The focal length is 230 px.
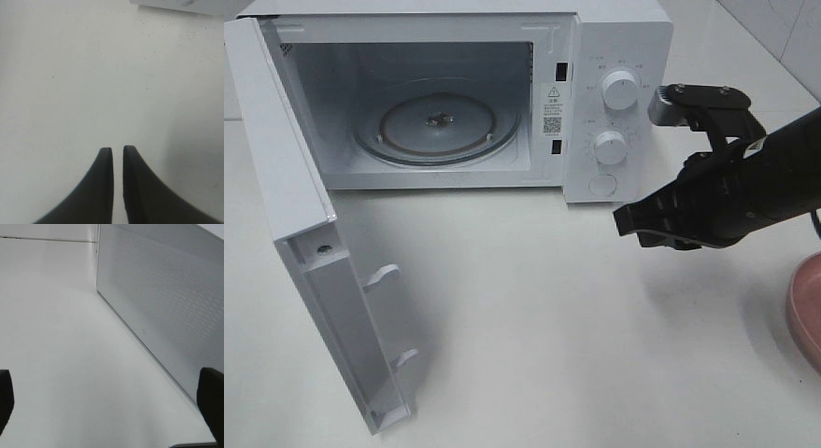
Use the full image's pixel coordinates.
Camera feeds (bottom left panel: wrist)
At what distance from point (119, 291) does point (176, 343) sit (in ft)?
0.511

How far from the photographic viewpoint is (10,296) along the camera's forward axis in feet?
1.651

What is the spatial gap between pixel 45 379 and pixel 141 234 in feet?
0.907

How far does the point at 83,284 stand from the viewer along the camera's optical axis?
54.7 cm

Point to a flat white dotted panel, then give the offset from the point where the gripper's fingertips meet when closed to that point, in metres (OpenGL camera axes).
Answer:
(182, 308), offset (0.102, 0.065, -0.203)

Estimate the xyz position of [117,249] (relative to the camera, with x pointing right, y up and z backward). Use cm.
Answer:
(0.9, 15.2, -40.3)

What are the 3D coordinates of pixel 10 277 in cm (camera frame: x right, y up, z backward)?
(-24.3, 14.0, -54.3)

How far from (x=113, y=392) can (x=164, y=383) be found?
9.0 centimetres

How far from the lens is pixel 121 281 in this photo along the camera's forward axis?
0.429 meters

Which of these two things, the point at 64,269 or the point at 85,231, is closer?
the point at 64,269

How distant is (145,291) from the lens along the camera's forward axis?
38.0 centimetres

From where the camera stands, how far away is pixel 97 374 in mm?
402

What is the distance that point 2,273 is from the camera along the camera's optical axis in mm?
551

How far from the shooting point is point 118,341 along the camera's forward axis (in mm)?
450

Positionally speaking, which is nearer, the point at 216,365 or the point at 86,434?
the point at 216,365

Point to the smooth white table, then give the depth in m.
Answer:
[52,341], 0.438 m

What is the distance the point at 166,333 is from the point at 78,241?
0.436 metres

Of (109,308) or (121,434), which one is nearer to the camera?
(121,434)

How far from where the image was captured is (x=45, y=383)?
15.14 inches
